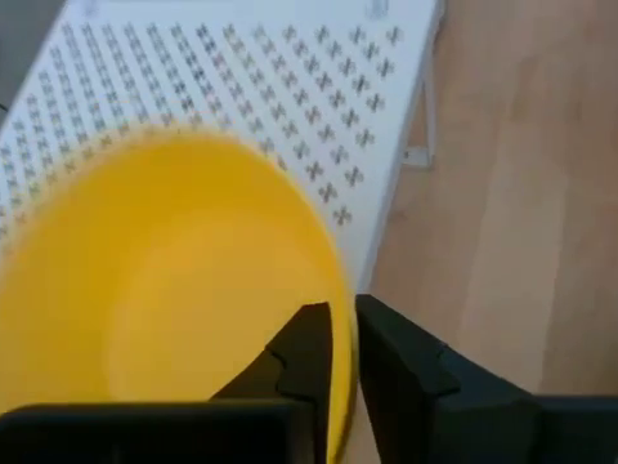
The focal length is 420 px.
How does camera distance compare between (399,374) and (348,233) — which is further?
(348,233)

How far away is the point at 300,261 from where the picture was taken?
0.124 metres

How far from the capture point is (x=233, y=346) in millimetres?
131

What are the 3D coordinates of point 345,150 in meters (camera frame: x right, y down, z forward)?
(0.014, -0.031, 0.160)

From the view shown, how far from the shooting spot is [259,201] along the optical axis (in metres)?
0.126

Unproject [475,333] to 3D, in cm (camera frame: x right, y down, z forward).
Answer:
(10.0, 6.1, 25.1)

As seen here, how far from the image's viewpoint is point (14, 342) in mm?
129

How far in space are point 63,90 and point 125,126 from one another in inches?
2.21

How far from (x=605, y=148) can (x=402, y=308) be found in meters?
0.162

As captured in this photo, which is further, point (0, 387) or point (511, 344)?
point (511, 344)

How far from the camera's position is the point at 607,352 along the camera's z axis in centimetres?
22.9

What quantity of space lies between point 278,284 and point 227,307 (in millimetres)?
20

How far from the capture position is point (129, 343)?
0.471 ft

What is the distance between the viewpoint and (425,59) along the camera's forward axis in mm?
168

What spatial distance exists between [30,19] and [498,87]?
8.072 feet

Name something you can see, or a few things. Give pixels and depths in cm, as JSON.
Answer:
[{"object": "white perforated rack", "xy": [271, 90], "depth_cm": 18.1}]

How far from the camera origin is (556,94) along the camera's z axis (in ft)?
0.931

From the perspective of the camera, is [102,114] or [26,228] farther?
[102,114]
